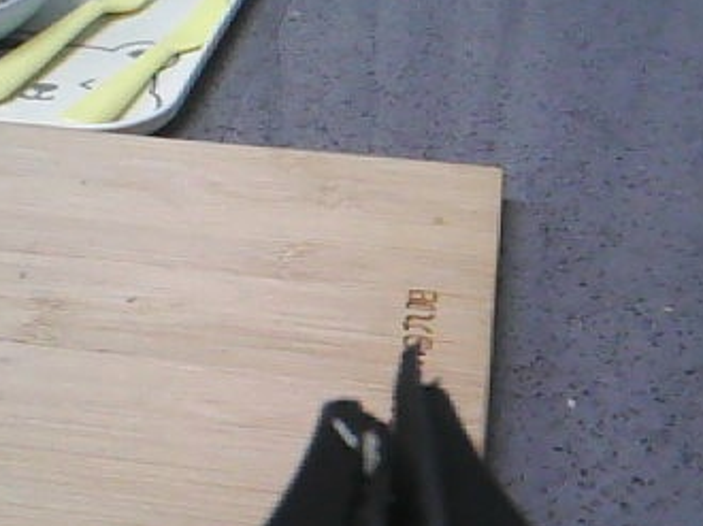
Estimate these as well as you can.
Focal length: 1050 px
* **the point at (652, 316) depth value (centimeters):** 37.2
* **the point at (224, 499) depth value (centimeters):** 28.4
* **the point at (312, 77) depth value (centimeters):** 51.7
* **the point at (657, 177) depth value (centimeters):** 44.6
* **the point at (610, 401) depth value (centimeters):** 33.7
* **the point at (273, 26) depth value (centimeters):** 56.6
